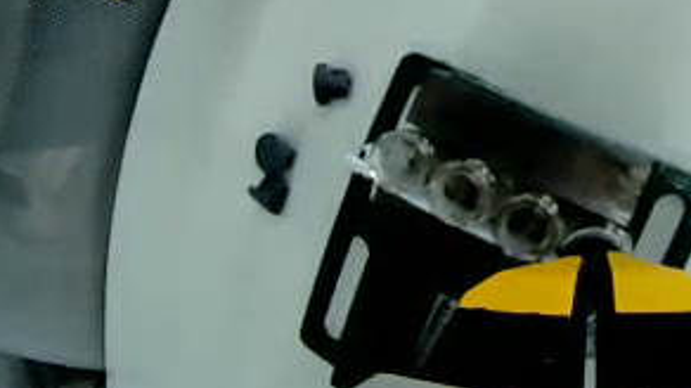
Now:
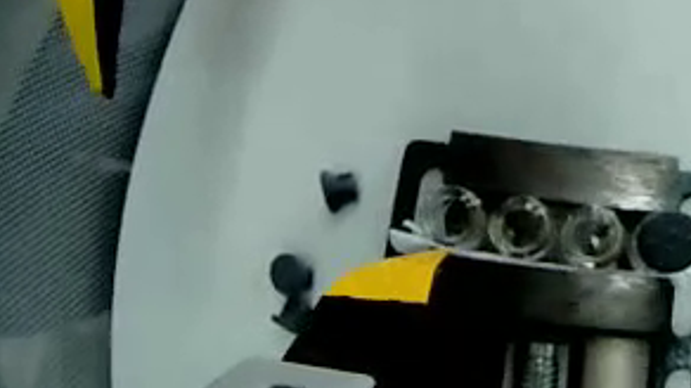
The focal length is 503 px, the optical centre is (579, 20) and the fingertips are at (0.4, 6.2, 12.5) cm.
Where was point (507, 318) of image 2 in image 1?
[439, 269]
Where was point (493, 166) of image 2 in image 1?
[461, 120]
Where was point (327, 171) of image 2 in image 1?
[324, 64]
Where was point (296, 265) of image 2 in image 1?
[279, 146]
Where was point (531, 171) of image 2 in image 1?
[495, 140]
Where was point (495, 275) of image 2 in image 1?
[428, 227]
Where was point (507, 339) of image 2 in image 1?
[433, 282]
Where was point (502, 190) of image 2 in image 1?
[461, 148]
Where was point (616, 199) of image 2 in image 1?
[568, 192]
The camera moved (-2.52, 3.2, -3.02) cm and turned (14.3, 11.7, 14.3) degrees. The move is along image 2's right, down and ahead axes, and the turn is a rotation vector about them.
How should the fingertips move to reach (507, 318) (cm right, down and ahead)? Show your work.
In image 1: (439, 269)
Lens distortion: noticeable, but triangulation still works here
Without the rotation = (439, 269) rotated by (-14.3, -11.7, -14.3) degrees = (385, 533)
Shift in y = 533 - 318 = 215 px
Pixels from centre = 533 - 20 = 513 px
Depth = (focal length · move down - pixels from centre · move ahead) / shift = (503 · 3.2 - 513 · (-3.02)) / 215 = (1609.6 - (-1549.26)) / 215 = 3158.86 / 215 = 14.7 cm
Right of the camera ≈ -2.4 cm
Down from the camera ≈ 10.0 cm
From the fingertips = (right, down, depth) - fingertips = (-2.4, 10.0, 14.7) - (0.4, 6.2, 12.5) = (-2.8, 3.8, 2.2) cm
Would the fingertips close on that exact spot? no
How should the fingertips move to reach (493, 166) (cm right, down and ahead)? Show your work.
In image 1: (461, 120)
Lens distortion: small
Without the rotation = (461, 120) rotated by (-14.3, -11.7, -14.3) degrees = (380, 319)
Shift in y = 319 - 166 = 153 px
Pixels from centre = 319 - 20 = 299 px
Depth = (focal length · move down - pixels from centre · move ahead) / shift = (503 · 3.2 - 299 · (-3.02)) / 153 = (1609.6 - (-902.98)) / 153 = 2512.58 / 153 = 16.4 cm
Right of the camera ≈ -2.9 cm
Down from the camera ≈ 5.0 cm
From the fingertips = (right, down, depth) - fingertips = (-2.9, 5.0, 16.4) - (0.4, 6.2, 12.5) = (-3.3, -1.2, 3.9) cm
Would the fingertips close on that exact spot? no
